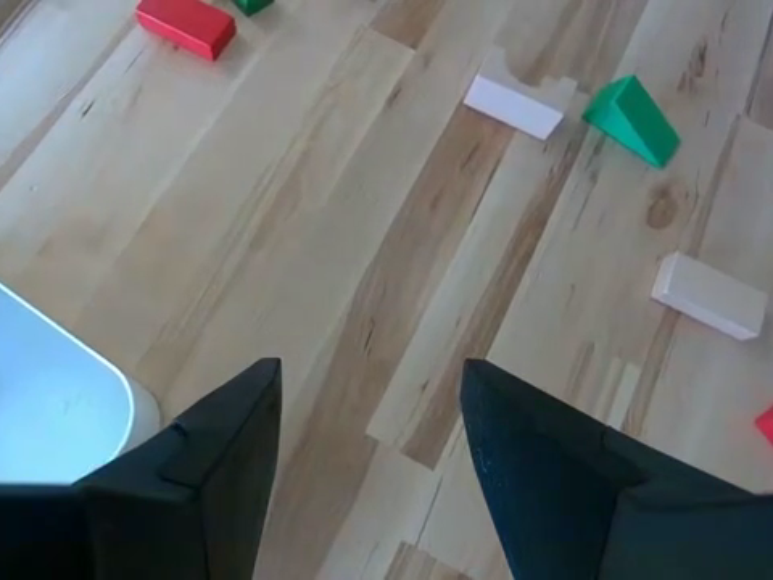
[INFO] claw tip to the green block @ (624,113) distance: 12.7 inches
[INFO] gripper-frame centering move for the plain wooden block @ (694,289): right 8.3 inches; down 1.9 inches
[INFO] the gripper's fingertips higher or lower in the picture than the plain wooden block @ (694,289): lower
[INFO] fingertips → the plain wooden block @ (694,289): 11.6 inches
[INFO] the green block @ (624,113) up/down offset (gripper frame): up 2.0 inches
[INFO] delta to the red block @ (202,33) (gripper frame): left 3.8 inches; up 4.0 inches; forward 11.3 inches
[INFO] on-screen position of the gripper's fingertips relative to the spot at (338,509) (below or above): above
